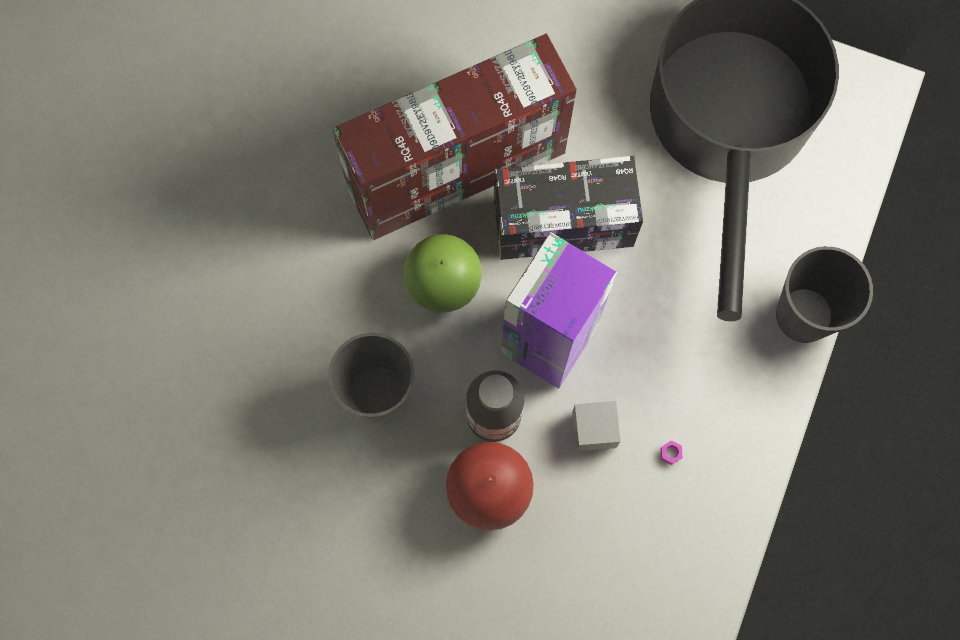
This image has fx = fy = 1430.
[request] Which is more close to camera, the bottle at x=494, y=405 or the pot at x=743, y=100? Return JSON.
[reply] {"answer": "bottle"}
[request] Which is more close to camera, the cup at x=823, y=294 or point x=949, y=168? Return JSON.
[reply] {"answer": "cup at x=823, y=294"}
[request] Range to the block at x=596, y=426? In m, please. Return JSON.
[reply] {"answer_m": 1.32}
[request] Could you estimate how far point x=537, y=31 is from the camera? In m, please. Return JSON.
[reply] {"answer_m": 1.46}
